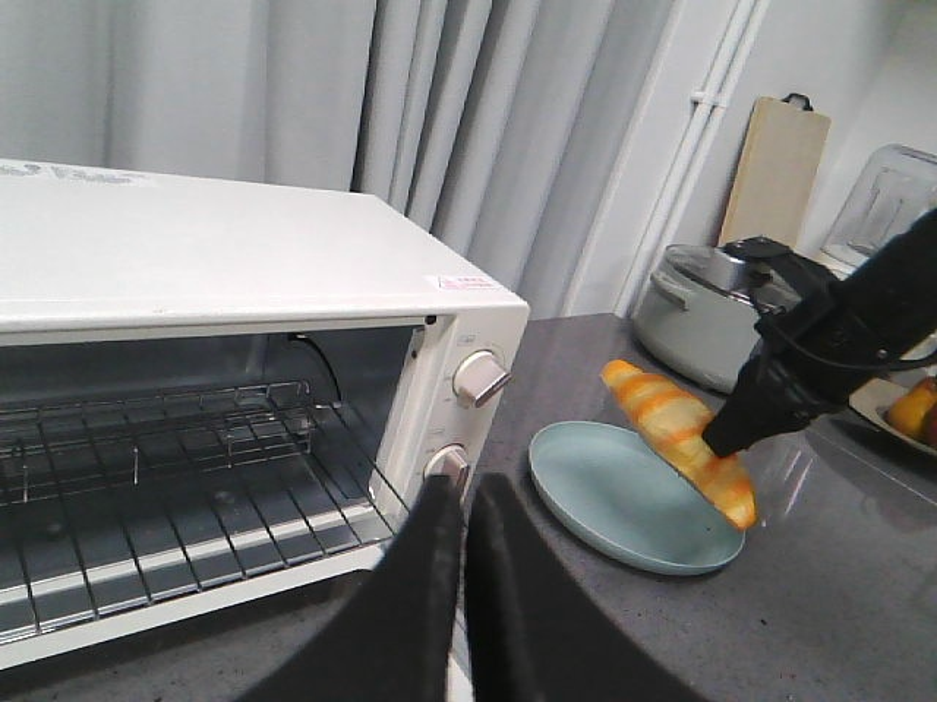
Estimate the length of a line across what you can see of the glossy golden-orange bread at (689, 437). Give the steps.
Actual size ≈ 14.9 cm
Edge pixels: (610, 362), (753, 497)
Apparent size = sqrt((753 - 610)^2 + (497 - 362)^2) = 197 px
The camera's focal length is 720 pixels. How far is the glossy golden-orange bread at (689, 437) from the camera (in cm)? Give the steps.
Distance = focal length * actual size / apparent size = 720 * 14.9 / 197 = 54.5 cm
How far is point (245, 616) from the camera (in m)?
0.445
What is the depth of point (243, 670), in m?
0.412
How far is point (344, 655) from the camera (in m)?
0.063
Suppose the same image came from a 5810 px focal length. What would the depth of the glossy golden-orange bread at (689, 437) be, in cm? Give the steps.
Distance = focal length * actual size / apparent size = 5810 * 14.9 / 197 = 439.4 cm
